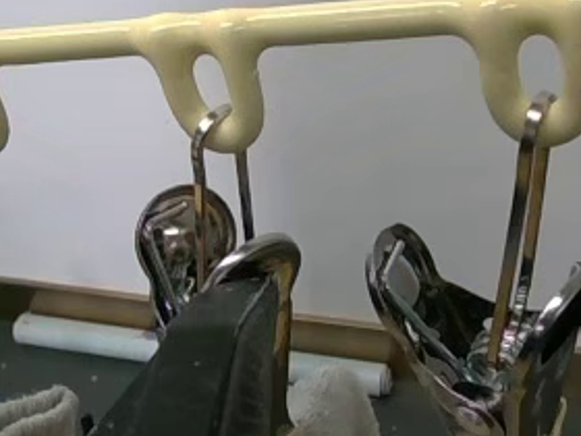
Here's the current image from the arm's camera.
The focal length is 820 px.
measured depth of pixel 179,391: 2.9 inches
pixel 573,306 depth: 3.9 inches
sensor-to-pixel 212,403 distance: 2.8 inches
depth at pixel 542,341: 4.1 inches
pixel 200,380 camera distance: 2.9 inches
